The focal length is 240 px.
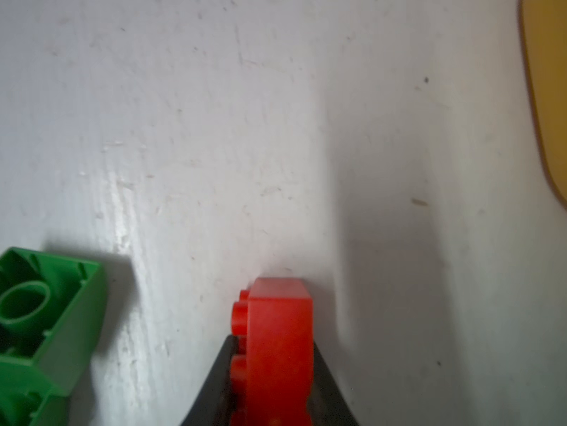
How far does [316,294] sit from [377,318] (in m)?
0.029

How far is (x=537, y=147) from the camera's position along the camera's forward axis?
4.97 inches

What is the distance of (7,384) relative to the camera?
0.070 meters

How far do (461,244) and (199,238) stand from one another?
11.9cm

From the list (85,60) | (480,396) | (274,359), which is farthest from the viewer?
(480,396)

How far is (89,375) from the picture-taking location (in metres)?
0.088

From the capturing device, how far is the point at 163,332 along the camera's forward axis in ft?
0.304

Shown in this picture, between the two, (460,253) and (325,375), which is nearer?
(325,375)

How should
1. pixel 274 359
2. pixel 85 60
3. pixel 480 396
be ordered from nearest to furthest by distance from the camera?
pixel 274 359 < pixel 85 60 < pixel 480 396

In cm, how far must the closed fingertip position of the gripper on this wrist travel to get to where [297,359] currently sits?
2.9

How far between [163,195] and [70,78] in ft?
0.192

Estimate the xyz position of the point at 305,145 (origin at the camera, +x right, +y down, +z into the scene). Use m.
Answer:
(0.009, -0.028, 0.107)

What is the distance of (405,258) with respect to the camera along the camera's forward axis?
4.40 inches

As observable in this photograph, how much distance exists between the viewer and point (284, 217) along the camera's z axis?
103mm

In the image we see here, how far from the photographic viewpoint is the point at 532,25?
119mm

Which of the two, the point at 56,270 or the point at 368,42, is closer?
the point at 56,270

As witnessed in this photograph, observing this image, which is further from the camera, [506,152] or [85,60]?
[506,152]

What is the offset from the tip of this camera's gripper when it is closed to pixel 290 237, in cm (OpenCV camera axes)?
(1.0, -3.9, 0.8)

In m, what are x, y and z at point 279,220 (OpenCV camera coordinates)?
(-0.002, 0.003, 0.103)

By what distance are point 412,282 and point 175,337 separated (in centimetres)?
10.4

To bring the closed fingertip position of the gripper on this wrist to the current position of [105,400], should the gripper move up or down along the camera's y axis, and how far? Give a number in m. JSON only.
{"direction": "down", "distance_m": 0.019}

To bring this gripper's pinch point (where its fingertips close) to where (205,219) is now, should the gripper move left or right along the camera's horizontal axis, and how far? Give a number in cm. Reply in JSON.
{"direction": "left", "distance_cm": 2.6}

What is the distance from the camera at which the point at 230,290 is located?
98 millimetres

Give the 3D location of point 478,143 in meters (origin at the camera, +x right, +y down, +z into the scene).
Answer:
(0.094, -0.032, 0.121)

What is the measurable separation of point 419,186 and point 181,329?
11.9 centimetres

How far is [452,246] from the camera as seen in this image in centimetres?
11.6

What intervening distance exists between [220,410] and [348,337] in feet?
0.205
